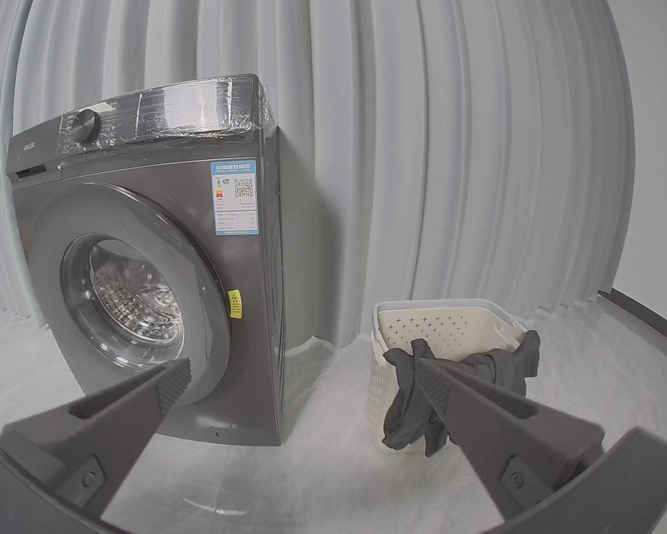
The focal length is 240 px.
[request] Tell me how far into the scene the point at [347, 92] sits, measured from the camera. Answer in cm. A rough figure will do. Digits only.
[reply] 63
[request] Which object lies further away from the lens, the point at [397, 211] or the point at [205, 126]?
[reply] point at [397, 211]
[request] which is nearer, the point at [338, 354] or the point at [130, 215]
[reply] point at [130, 215]
